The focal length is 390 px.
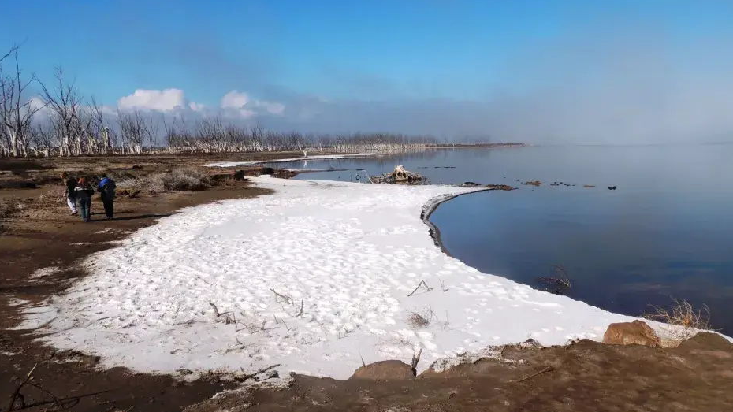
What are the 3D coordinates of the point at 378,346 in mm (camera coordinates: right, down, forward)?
(193, 2171, 5968)

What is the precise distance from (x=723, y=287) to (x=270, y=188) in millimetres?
24050

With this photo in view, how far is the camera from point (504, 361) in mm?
5167

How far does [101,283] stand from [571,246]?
1444cm

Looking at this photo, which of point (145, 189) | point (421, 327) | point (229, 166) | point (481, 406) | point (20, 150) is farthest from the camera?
point (20, 150)

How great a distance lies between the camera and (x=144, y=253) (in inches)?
423

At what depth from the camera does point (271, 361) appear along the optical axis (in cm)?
538

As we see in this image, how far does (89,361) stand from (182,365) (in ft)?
3.94

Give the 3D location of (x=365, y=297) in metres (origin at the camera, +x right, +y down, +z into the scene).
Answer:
(-0.02, 1.90, 8.01)

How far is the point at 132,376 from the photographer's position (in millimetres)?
4816

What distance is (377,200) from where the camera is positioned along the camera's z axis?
2207 centimetres

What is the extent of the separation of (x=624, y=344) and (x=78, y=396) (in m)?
6.80

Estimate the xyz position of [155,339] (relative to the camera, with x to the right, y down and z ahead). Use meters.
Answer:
(-3.20, 2.04, 5.94)

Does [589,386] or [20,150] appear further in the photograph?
[20,150]

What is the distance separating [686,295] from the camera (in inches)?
374

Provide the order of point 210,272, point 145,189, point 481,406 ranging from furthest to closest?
point 145,189
point 210,272
point 481,406

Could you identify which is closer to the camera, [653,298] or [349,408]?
[349,408]

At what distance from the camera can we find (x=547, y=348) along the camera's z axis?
5504mm

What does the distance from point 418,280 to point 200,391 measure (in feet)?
18.5

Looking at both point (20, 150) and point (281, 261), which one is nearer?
point (281, 261)

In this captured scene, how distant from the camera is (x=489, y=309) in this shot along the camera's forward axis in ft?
24.6

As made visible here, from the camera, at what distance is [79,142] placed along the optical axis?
68349mm

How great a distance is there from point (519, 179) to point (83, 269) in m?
38.3
